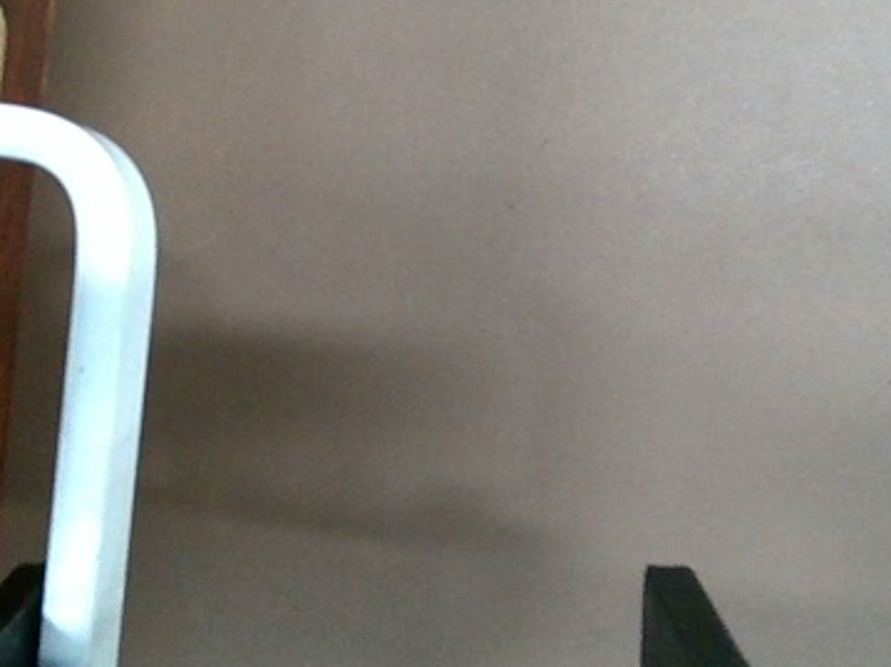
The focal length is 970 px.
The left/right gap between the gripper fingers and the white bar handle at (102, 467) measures 1.3 in to the left.
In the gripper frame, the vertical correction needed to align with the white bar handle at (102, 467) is 1.4 in up.
